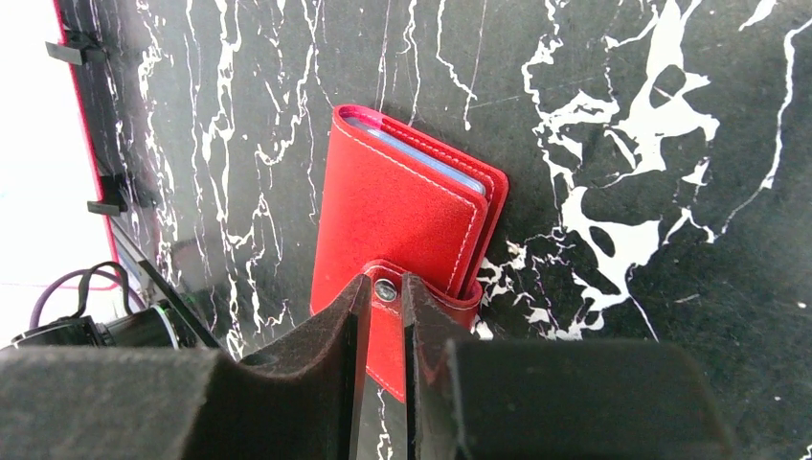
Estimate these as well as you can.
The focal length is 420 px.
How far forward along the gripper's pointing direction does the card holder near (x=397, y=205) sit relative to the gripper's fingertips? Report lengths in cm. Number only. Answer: 1.6
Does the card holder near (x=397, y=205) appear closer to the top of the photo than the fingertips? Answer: Yep
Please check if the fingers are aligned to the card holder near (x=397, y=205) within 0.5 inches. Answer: Nope
